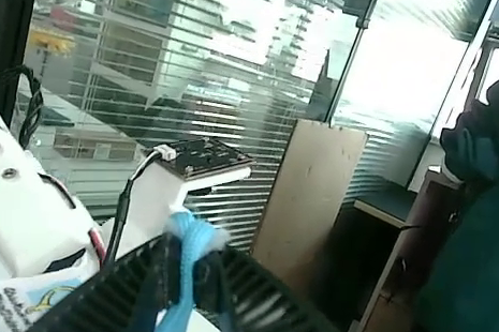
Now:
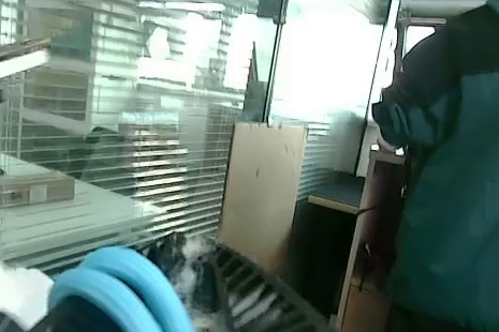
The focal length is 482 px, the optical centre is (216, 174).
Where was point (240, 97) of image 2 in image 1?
[307, 91]
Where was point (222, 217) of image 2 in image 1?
[268, 206]
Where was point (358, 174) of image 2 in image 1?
[411, 188]
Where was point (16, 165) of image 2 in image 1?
[85, 120]
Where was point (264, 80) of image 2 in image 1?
[335, 79]
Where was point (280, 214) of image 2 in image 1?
[324, 213]
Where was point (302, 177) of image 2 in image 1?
[352, 181]
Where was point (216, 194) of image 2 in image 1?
[266, 182]
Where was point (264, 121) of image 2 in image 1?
[327, 121]
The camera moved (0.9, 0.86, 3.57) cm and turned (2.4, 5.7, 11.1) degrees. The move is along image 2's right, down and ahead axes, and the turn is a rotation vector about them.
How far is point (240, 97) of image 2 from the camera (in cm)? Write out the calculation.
Match in image 1: (307, 91)
Lens distortion: small
With the camera's turn undone = (307, 91) rotated by (-2.4, -5.7, -11.1) degrees = (243, 101)
Parallax in y = 101 - 97 = 4 px, too small to triangulate
Estimated depth ~ 131.8 cm
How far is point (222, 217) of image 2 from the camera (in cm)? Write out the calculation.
Match in image 1: (268, 206)
Lens distortion: small
With the camera's turn undone = (268, 206) rotated by (-2.4, -5.7, -11.1) degrees = (227, 220)
Parallax in x = 227 - 222 = 5 px, too small to triangulate
Estimated depth ~ 140.9 cm
